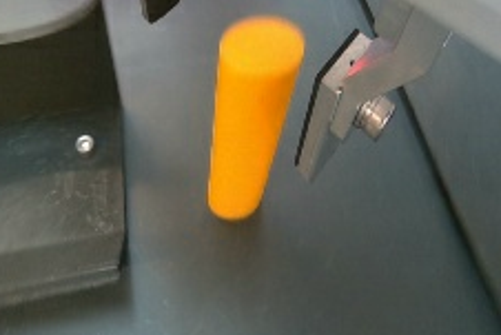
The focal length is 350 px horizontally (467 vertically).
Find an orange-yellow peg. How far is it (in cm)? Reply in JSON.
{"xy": [260, 58], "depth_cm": 13.3}
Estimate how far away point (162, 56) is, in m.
0.27
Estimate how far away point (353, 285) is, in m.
0.20
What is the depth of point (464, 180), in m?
0.22
